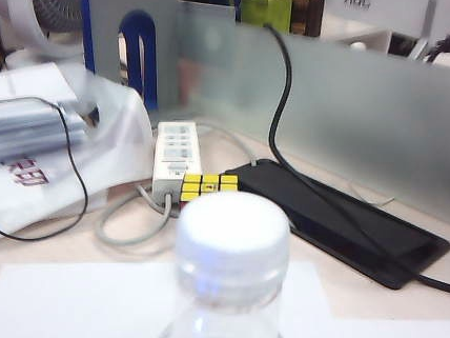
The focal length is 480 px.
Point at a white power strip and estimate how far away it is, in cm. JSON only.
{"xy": [177, 145], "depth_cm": 61.0}
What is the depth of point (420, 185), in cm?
55.1
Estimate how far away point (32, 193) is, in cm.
52.6
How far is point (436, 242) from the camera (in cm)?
49.0
